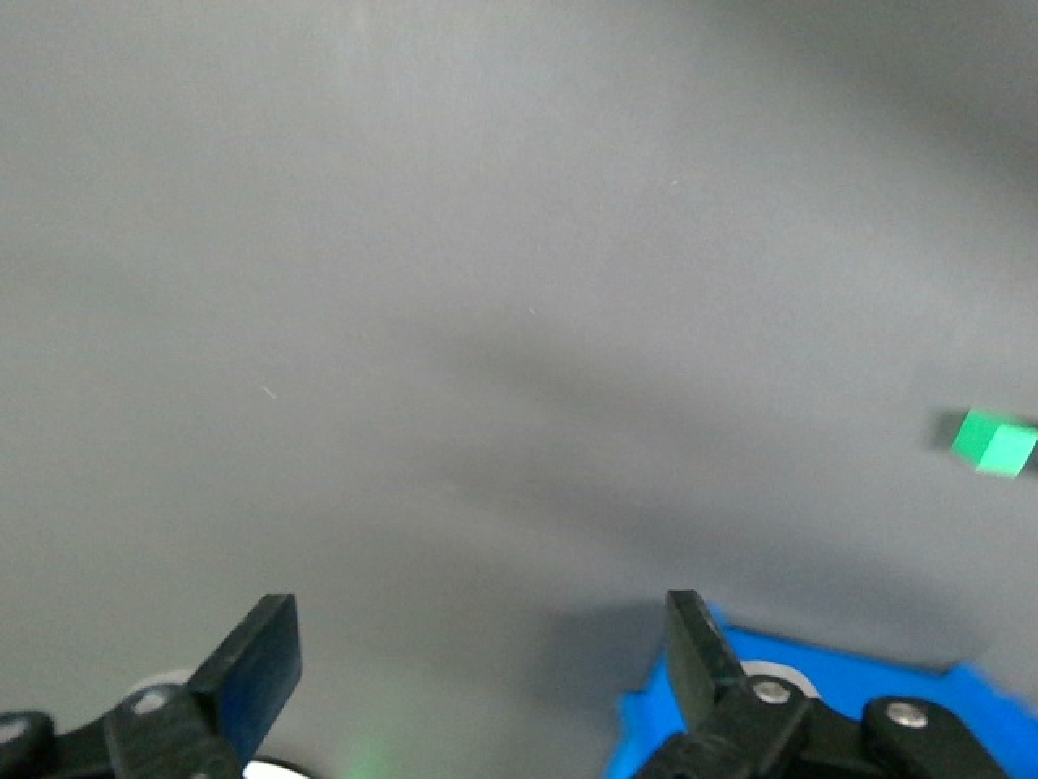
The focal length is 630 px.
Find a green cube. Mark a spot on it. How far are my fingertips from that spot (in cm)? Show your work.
Where the fingertips would meet: pixel (484, 634), depth ≈ 16.4 cm
Green cube: pixel (993, 442), depth ≈ 49.4 cm
Ahead = object depth − fingertip depth = 49.4 − 16.4 = 33.0 cm
Right of the fingertips ≈ 38.3 cm
Down from the fingertips ≈ -2.6 cm
Distance = √(ahead² + right² + down²) = √(33.0² + 38.3² + (-2.6)²) = 50.6 cm
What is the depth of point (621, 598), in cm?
55.7
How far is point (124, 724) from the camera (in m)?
0.101
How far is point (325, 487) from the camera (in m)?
0.510
